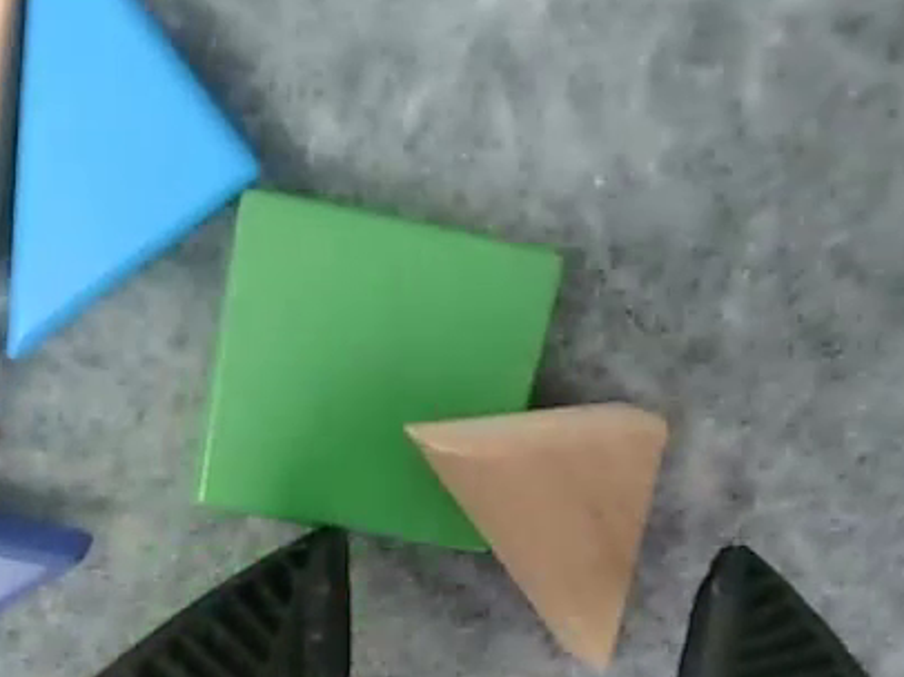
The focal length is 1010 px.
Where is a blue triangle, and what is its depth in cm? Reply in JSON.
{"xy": [103, 136], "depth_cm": 10.8}
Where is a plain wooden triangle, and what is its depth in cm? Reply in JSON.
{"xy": [557, 504], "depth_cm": 11.6}
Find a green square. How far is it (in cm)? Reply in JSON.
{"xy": [377, 366], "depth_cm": 11.6}
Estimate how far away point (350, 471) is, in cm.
12.0
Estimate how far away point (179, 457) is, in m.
0.12
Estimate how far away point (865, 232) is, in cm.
12.3
